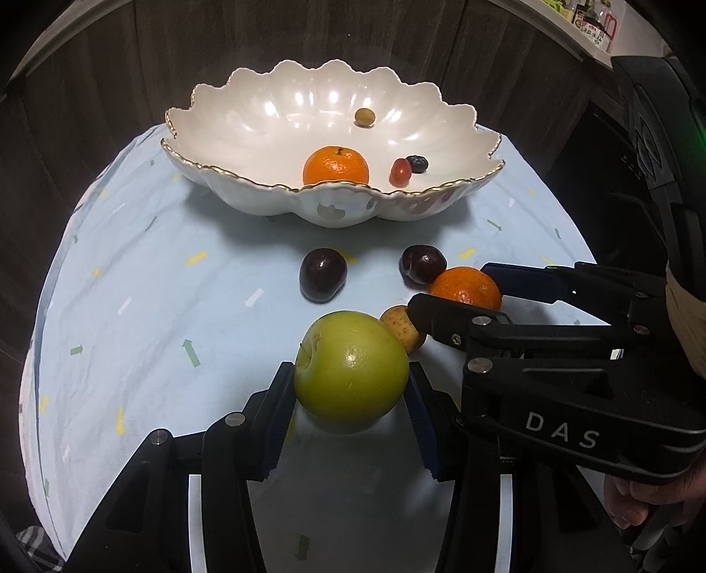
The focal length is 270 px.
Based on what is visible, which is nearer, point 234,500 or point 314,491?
point 234,500

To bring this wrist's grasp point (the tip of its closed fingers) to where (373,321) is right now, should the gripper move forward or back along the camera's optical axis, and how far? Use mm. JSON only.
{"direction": "back", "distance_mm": 20}

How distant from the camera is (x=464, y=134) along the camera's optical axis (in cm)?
21.4

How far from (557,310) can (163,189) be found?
1.164 feet

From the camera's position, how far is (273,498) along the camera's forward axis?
100 millimetres

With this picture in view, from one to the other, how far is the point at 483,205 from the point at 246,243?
0.211m

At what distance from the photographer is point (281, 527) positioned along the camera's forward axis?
0.304 ft

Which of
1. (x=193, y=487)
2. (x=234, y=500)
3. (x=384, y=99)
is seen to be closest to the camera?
(x=234, y=500)

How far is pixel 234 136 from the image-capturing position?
0.216 meters

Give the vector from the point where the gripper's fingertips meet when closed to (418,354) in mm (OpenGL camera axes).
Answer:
(40, 4, -17)

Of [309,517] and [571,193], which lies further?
[571,193]

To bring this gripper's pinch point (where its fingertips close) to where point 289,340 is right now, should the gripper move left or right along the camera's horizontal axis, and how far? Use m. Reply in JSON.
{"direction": "left", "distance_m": 0.032}

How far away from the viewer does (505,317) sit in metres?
0.089

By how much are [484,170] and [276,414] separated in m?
0.197

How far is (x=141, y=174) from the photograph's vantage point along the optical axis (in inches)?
7.74

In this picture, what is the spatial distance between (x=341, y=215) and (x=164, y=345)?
12.3cm

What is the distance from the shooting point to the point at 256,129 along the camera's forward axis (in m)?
0.233

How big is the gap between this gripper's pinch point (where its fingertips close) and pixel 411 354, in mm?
39

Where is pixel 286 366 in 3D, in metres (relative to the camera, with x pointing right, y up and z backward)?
(-0.026, -0.028, -0.110)

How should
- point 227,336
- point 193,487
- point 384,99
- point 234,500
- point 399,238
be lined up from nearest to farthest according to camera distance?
point 234,500, point 193,487, point 227,336, point 399,238, point 384,99

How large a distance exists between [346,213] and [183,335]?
0.113 m

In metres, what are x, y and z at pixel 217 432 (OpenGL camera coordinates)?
(-0.039, -0.040, -0.067)

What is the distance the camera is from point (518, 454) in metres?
0.060

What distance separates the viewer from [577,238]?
0.222 metres

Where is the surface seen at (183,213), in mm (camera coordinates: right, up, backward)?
(-129, 68, -176)

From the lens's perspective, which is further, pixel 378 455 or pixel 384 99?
pixel 384 99

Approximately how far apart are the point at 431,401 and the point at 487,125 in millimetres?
673
